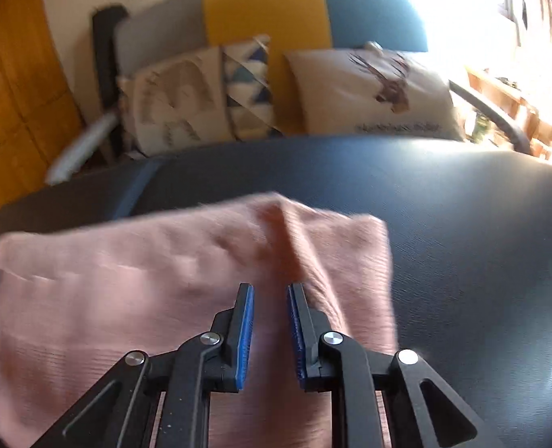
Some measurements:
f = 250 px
A string stretched from the black table at pixel (474, 208) to the pink knit sweater at pixel (175, 281) would measure 27.3 cm.
A string stretched from the surface at (354, 97) to the surface at (345, 120) would measure 7.1 cm.
A string stretched from the surface at (297, 287) to the surface at (364, 328) would measure 4.1 cm.
A string stretched from the surface at (196, 211) to the surface at (369, 412) would measure 15.3 cm.
